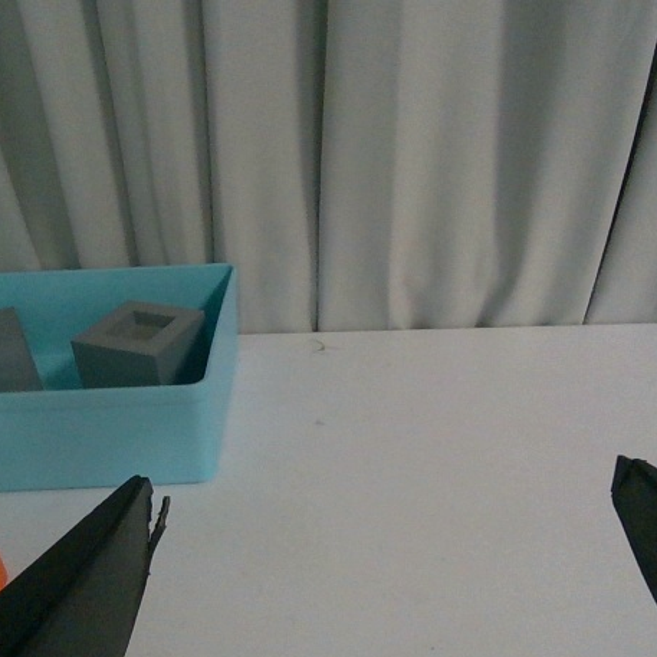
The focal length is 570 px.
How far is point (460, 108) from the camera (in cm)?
56.2
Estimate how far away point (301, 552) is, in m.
0.41
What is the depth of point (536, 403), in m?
0.56
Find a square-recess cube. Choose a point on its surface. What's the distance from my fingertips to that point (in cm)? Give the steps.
Where the fingertips would meet: pixel (359, 480), depth ≈ 10.0 cm
Square-recess cube: pixel (143, 344), depth ≈ 50.2 cm
Forward = object depth − fingertip depth = 50.2 − 10.0 = 40.2 cm
Right of the fingertips ≈ -15.8 cm
Down from the fingertips ≈ -2.9 cm
Total distance = √(forward² + right² + down²) = √(40.2² + (-15.8)² + (-2.9)²) = 43.3 cm
